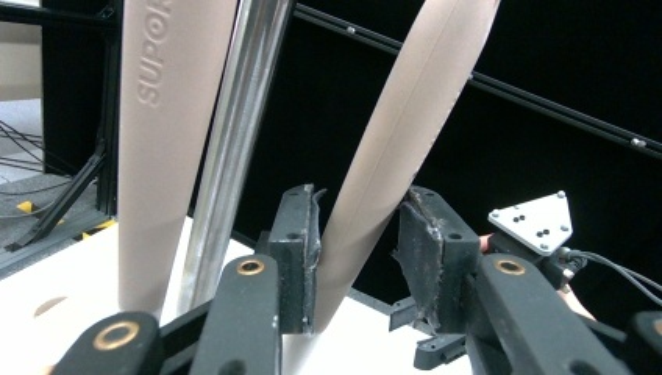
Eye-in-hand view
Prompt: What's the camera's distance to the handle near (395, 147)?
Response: approximately 8.6 cm

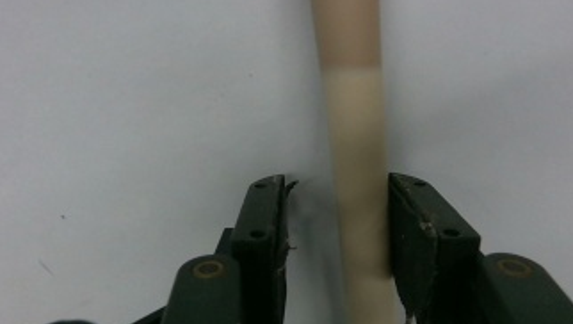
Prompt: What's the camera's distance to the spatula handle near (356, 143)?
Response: approximately 8.4 cm

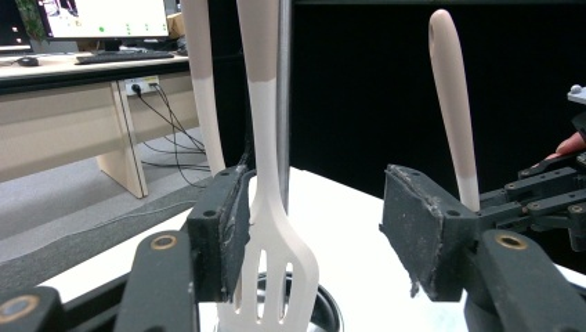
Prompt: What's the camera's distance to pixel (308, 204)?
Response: approximately 54.5 cm

